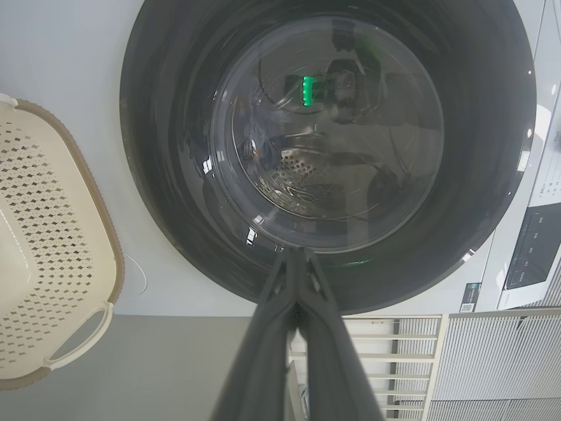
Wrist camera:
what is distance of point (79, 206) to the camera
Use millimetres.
439mm
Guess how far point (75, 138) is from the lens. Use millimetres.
425mm
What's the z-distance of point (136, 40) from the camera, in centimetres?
32.4cm
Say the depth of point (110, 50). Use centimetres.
36.7cm
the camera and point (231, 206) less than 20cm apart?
no
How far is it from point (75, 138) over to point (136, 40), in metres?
0.187m
